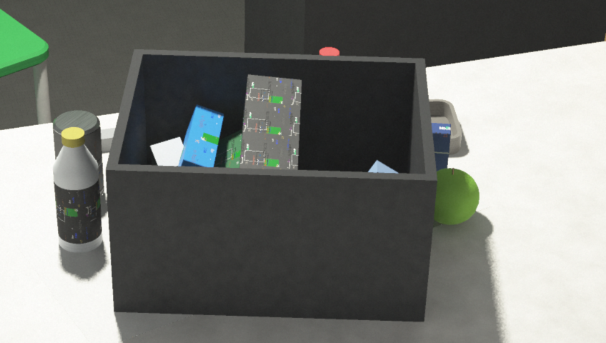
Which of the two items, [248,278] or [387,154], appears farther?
[387,154]

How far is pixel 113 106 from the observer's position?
363.4 cm

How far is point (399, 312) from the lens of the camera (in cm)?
186.1

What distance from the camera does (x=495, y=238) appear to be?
2.025 m

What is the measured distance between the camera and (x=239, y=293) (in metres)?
1.848

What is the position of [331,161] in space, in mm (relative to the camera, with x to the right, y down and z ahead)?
(40, -15, 2077)

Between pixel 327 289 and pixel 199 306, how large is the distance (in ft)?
0.547

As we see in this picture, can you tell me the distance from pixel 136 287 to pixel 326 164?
0.374 metres

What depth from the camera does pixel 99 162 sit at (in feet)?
6.715

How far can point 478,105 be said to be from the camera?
232.4 centimetres

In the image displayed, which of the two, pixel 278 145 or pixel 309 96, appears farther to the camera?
pixel 309 96

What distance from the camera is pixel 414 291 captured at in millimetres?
1841

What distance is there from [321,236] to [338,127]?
0.288 metres

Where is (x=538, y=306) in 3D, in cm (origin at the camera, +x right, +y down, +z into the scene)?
(30.9, 17.7, 190.2)

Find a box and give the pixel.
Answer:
[201,138]

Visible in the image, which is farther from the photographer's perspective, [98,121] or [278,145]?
[98,121]

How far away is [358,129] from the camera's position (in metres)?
2.046

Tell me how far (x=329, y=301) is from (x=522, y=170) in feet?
1.522
